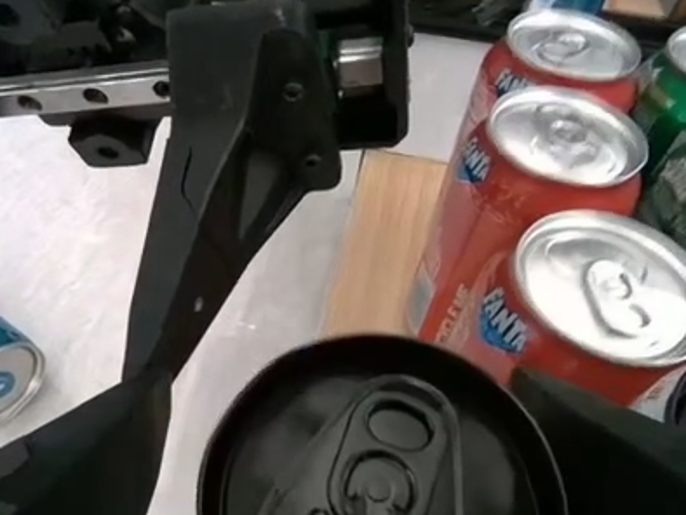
Query: To grab the red cans at [554, 166], do I steer left or right?
A) right B) left
Result: A
Query: how far in front of the tool tip is the red cans at [554, 166], along the approach
A) 2.2 centimetres B) 4.6 centimetres C) 9.7 centimetres D) 1.0 centimetres
Result: C
